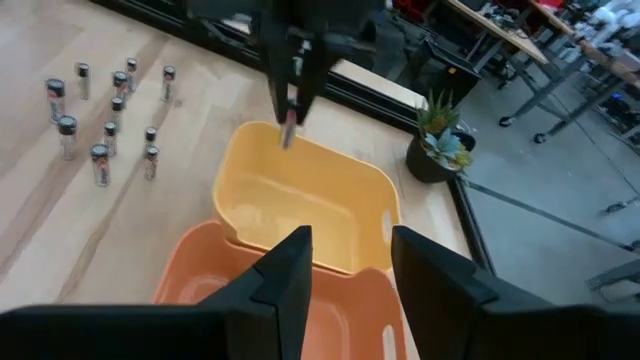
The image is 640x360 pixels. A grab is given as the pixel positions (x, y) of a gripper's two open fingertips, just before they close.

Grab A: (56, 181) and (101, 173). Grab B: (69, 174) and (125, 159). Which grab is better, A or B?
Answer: B

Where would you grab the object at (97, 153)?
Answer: [[77, 170], [122, 169]]

